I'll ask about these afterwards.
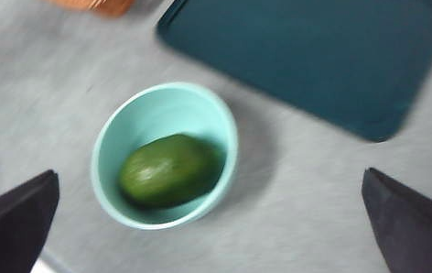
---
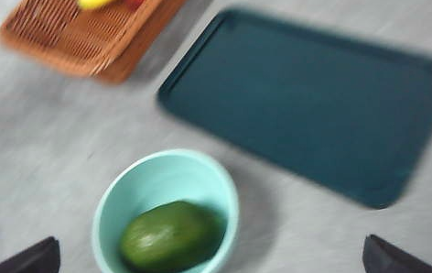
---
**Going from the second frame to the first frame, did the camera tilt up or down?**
Down

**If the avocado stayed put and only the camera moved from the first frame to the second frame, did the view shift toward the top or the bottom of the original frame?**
The top

